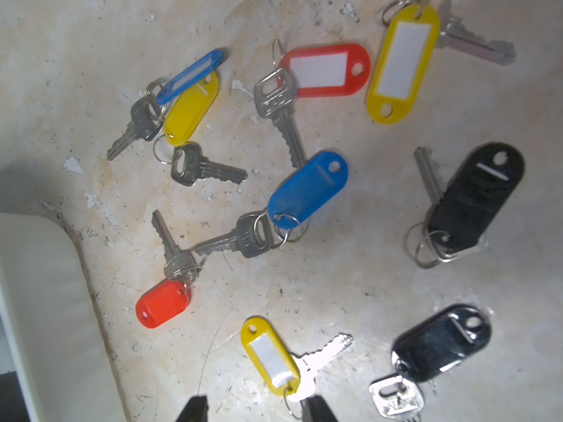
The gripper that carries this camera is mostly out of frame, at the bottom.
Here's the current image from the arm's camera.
Say whether I should move up or down, in my camera's view, to point at the plastic tag at (317, 182). Answer in a sentence.
To aim directly at the plastic tag at (317, 182), the end effector must shift, in its own camera frame, up.
After going 2.3 centimetres forward, am I still short of the black-tagged key at (434, 346)? (yes/no)
yes
How long is a straight line from the fingertips to the red-tagged key at (164, 300)? Answer in a sentence.
Right now, the red-tagged key at (164, 300) is 11.7 centimetres from the gripper tips.
how far in front of the tool tip is the plastic tag at (317, 182), along the approach
Answer in a sentence.
Along the tool axis, the plastic tag at (317, 182) sits beyond the tool tip by 9.1 centimetres.
Side of the plastic tag at (317, 182) with respect to the end effector: left or right? Answer in a sentence.
The lateral correction needed for the plastic tag at (317, 182) is to the right.
